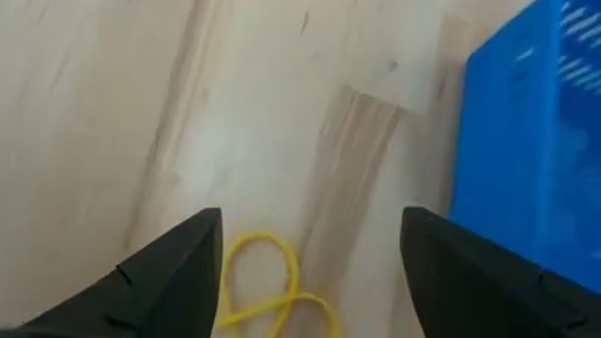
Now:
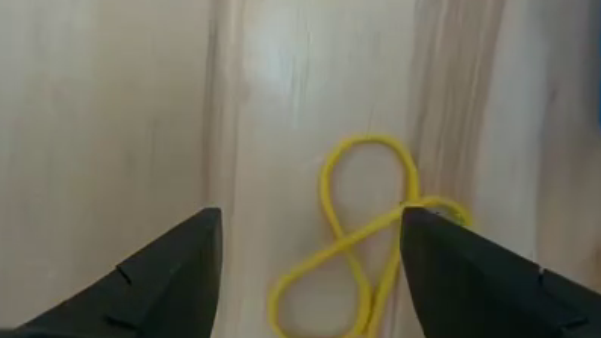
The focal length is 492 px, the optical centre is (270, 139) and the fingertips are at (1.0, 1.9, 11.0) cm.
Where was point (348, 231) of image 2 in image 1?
[238, 309]
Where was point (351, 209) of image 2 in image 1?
[243, 292]
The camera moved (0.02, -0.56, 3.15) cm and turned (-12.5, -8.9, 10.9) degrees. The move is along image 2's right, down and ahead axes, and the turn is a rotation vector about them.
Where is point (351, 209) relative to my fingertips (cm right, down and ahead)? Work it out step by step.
Same point in image 1: (243, 292)
Lens distortion: small
Without the rotation = (243, 292) rotated by (12.5, 8.9, -10.9) degrees = (337, 176)
Parallax in y = 176 − 209 = -33 px
Pixels from centre = 176 − 139 = 37 px
Depth = (focal length × move down − pixels from centre × move ahead) ÷ parallax = (492 × (-0.56) − 37 × 3.15) ÷ (-33) = (-275.52 − 116.55) ÷ (-33) = -392.07 ÷ (-33) = 11.9 cm
Right of the camera = (x − centre x) × depth ÷ focal length = (351 − 270) × 11.9 ÷ 492 = 2.0 cm
Down from the camera = (y − centre y) × depth ÷ focal length = (209 − 139) × 11.9 ÷ 492 = 1.7 cm
From the fingertips = (right, down, depth) − fingertips = (2.0, 1.7, 11.9) − (1.0, 1.9, 11.0) = (1.0, -0.2, 0.9) cm
Is that point where the fingertips would close? maybe
